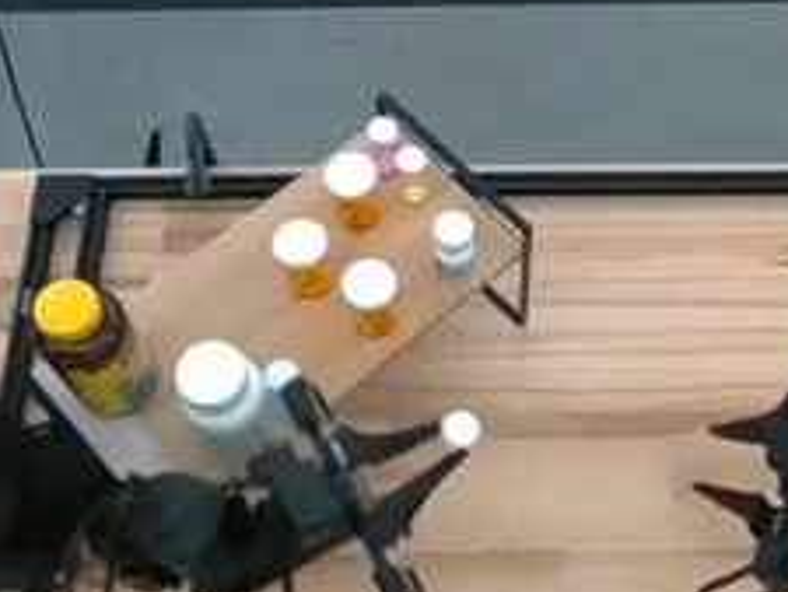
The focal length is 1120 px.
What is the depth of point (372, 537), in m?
0.775
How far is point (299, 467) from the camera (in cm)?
73.3
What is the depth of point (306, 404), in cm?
79.0
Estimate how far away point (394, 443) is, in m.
0.795
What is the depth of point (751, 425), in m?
0.886
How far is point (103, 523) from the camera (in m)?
0.771
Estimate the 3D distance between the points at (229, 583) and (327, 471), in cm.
10.2
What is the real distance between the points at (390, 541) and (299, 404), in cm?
11.6
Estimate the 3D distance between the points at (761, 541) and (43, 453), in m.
0.503
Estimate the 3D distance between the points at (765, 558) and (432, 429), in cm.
25.8
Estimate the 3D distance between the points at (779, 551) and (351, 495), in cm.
31.1
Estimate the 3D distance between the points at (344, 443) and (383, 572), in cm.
9.8
